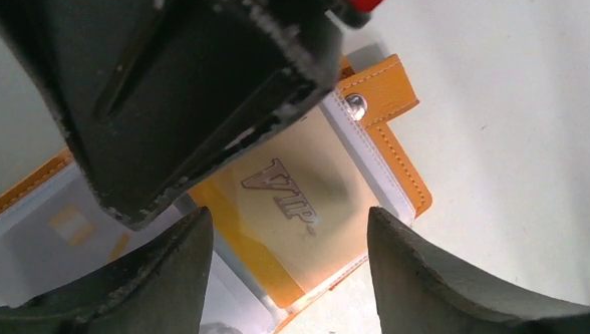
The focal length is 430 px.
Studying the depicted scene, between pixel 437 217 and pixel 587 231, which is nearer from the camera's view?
pixel 437 217

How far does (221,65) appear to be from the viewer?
0.227ft

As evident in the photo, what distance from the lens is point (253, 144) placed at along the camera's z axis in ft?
0.249

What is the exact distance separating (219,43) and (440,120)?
0.447 feet

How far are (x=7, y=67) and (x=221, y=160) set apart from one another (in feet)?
0.322

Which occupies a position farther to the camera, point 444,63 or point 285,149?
point 444,63

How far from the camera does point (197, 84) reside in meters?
0.073

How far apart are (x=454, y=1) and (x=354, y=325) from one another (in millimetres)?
141

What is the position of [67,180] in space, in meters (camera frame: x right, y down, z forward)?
(-0.072, 0.004, 0.135)

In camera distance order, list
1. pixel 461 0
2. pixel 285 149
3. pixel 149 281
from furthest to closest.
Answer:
1. pixel 461 0
2. pixel 285 149
3. pixel 149 281

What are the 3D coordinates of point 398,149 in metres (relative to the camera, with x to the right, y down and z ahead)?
(0.042, -0.007, 0.175)

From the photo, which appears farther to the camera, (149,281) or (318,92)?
(149,281)

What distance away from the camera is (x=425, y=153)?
0.597 feet

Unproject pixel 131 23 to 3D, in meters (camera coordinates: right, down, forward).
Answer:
(-0.026, -0.023, 0.068)

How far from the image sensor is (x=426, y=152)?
0.182 metres

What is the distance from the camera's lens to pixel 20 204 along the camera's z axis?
13.4cm

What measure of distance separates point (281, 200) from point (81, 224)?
66 mm

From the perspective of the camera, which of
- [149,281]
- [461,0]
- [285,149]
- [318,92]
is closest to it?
[318,92]

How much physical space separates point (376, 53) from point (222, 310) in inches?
4.45

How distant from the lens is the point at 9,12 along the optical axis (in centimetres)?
7.2

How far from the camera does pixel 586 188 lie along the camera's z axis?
209 millimetres

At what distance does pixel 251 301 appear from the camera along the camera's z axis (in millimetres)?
157
